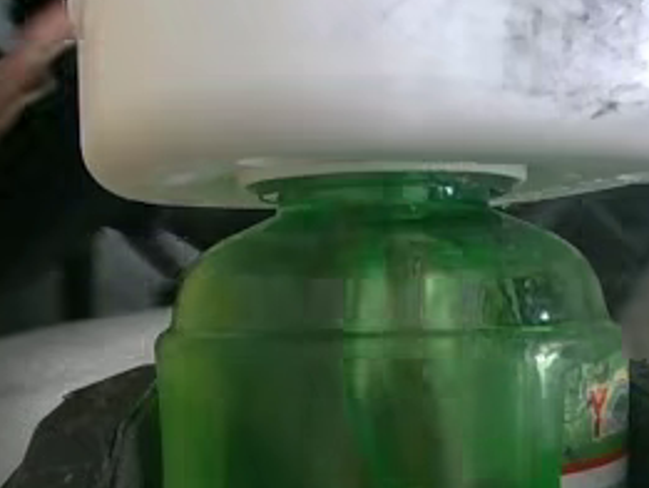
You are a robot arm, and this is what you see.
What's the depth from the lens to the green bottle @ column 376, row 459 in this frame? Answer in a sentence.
The green bottle @ column 376, row 459 sits 7.4 centimeters from the camera.
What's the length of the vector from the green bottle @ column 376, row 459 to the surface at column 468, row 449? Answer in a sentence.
Measured in 3D, the distance from the green bottle @ column 376, row 459 to the surface at column 468, row 449 is 0.7 centimeters.
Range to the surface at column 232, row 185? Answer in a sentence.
The surface at column 232, row 185 appears at a camera distance of 7.9 centimeters.
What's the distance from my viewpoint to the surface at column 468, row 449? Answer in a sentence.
The depth of the surface at column 468, row 449 is 7.4 centimeters.
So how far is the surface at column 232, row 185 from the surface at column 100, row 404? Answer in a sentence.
Measured point to point, the surface at column 232, row 185 and the surface at column 100, row 404 are 2.1 centimeters apart.
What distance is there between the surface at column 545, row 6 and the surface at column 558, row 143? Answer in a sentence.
Measured point to point, the surface at column 545, row 6 and the surface at column 558, row 143 are 1.0 centimeters apart.
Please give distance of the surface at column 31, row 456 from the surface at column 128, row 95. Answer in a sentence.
Between the surface at column 31, row 456 and the surface at column 128, row 95, the distance is 2.9 centimeters.
